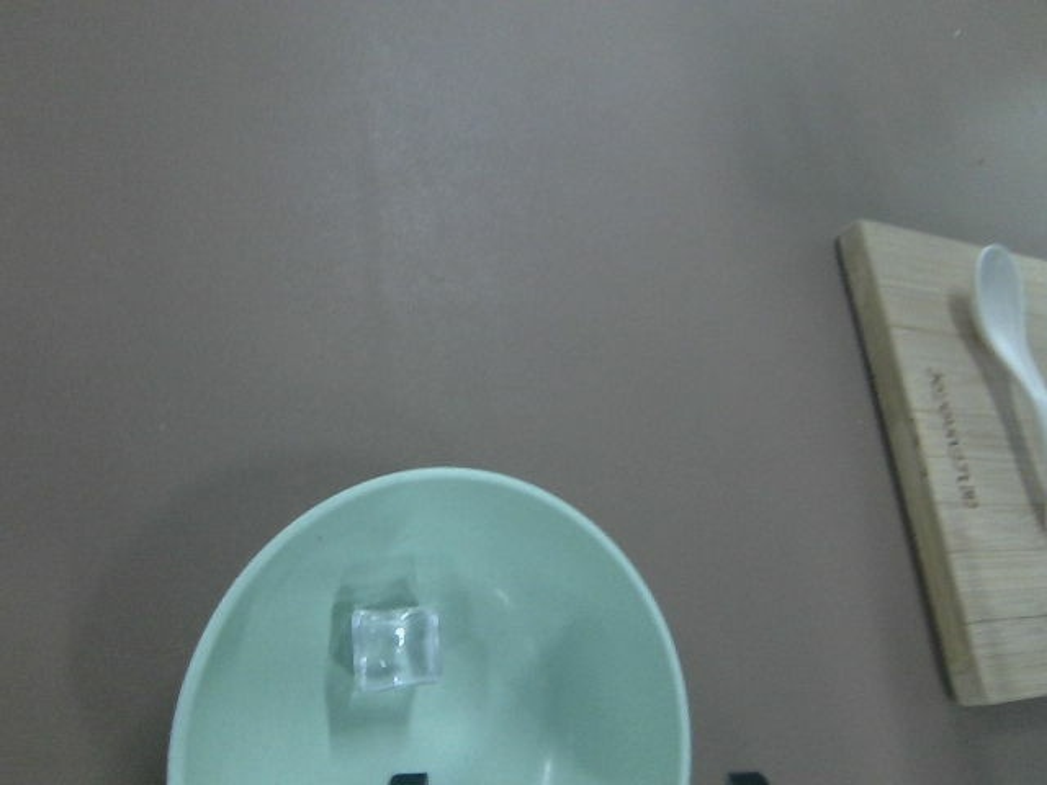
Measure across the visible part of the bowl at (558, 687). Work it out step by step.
True span ≈ 12.3 cm
Opposite edges: (208, 626), (666, 626)
Span in pixels = 666 - 208 = 458 px
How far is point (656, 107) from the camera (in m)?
0.392
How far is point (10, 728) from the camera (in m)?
0.196
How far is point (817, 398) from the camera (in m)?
0.362
